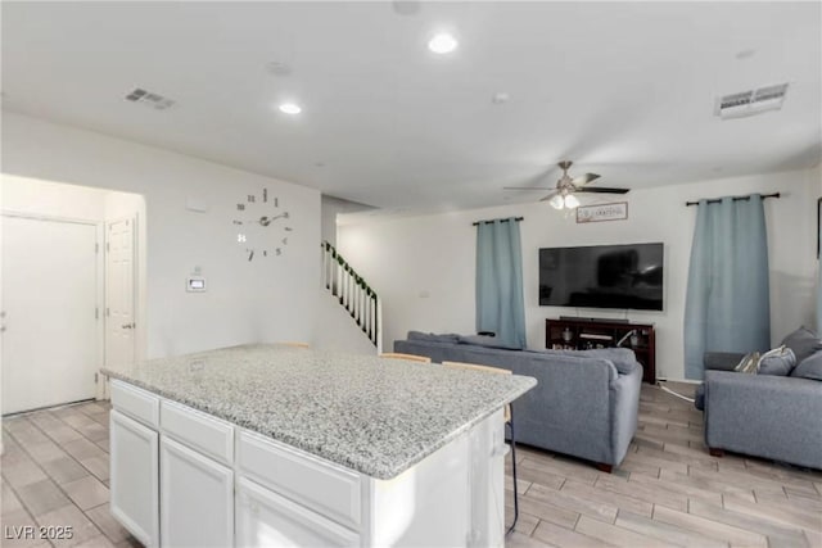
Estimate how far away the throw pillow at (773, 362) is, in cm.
311.3
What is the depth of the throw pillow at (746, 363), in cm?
365.4
